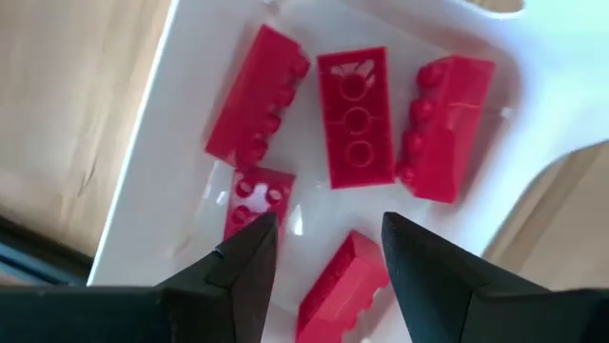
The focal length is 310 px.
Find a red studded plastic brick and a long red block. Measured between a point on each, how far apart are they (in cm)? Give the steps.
Red studded plastic brick: pixel (273, 70), depth ≈ 14.0 cm
Long red block: pixel (261, 190), depth ≈ 16.1 cm
Offset in the image plane ≈ 5.6 cm
Depth offset = 16.1 - 14.0 = 2.1 cm
Straight-line distance = √(offset in the image plane² + depth offset²) = √(5.6² + 2.1²) = 6.0 cm
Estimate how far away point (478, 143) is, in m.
0.152
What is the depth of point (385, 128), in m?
0.143
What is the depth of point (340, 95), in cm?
14.5
